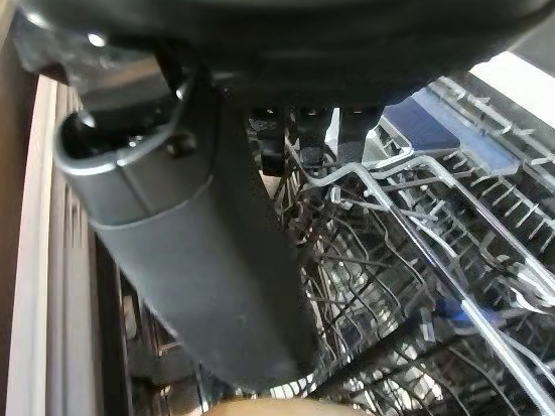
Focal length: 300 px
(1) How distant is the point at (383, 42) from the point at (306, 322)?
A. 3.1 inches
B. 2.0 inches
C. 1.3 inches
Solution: A
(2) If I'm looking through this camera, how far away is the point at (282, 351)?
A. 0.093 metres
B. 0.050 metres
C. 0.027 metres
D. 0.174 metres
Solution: A
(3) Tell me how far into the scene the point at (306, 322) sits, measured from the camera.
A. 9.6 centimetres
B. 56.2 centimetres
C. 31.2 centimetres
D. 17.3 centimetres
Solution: A
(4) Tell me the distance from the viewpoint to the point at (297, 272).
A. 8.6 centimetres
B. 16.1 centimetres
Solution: A
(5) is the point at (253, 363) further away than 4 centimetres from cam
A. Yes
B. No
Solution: A
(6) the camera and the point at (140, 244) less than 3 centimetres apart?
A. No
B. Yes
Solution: A
